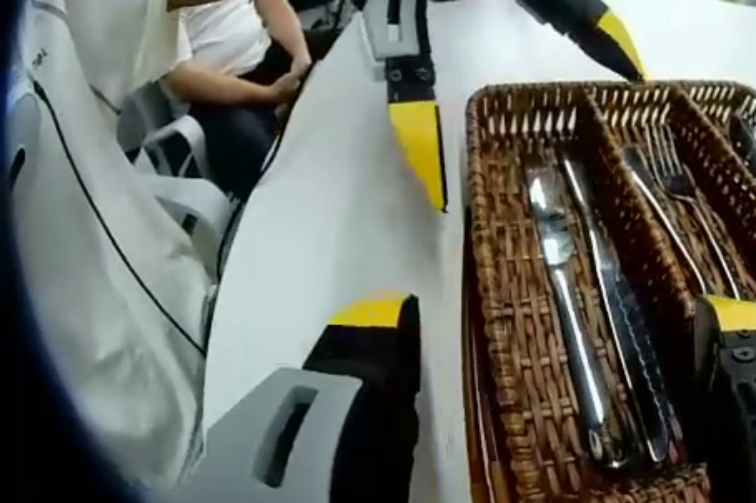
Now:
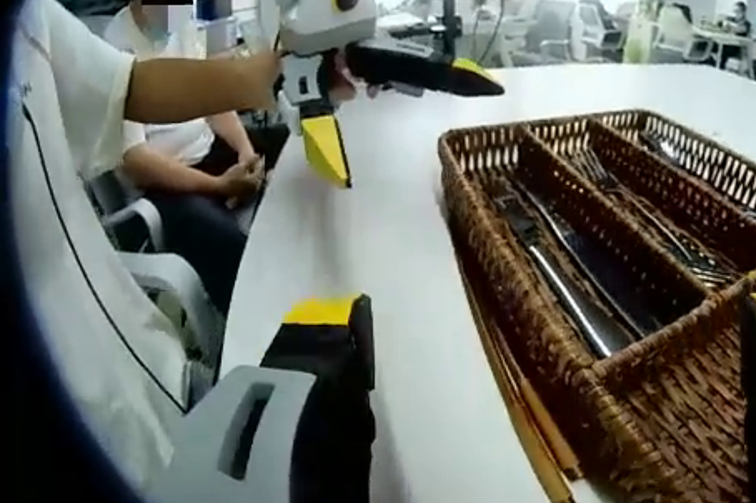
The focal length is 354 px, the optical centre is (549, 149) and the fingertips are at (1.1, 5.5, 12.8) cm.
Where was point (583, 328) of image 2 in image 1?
[585, 411]
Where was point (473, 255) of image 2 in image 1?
[481, 273]
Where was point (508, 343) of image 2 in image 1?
[491, 412]
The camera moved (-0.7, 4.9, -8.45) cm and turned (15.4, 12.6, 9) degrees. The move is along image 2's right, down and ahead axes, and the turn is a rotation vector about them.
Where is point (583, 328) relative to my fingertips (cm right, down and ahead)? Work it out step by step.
In image 1: (585, 411)
Lens distortion: too large to triangulate
Estimated depth ≈ 18.3 cm
Right of the camera ≈ 1.9 cm
Down from the camera ≈ 10.3 cm
From the fingertips = (right, down, depth) - fingertips = (1.9, 10.3, 18.3) - (1.1, 5.5, 12.8) = (0.8, 4.8, 5.5) cm
Between the fingers? no
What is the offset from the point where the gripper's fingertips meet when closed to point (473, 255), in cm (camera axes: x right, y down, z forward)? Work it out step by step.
In image 1: (481, 273)
Lens distortion: small
With the camera's turn undone = (481, 273) rotated by (-15.4, -12.6, -9) degrees = (411, 428)
Parallax in y = 428 - 255 = 173 px
Pixels from centre = 428 - 149 = 279 px
Depth = (focal length * move down - pixels from centre * move ahead) / parallax = (354 * 4.9 - 279 * (-8.45)) / 173 = (1734.6 - (-2357.55)) / 173 = 4092.15 / 173 = 23.7 cm
Right of the camera ≈ -5.3 cm
Down from the camera ≈ 7.4 cm
From the fingertips = (right, down, depth) - fingertips = (-5.3, 7.4, 23.7) - (1.1, 5.5, 12.8) = (-6.4, 1.9, 10.9) cm
Between the fingers? no
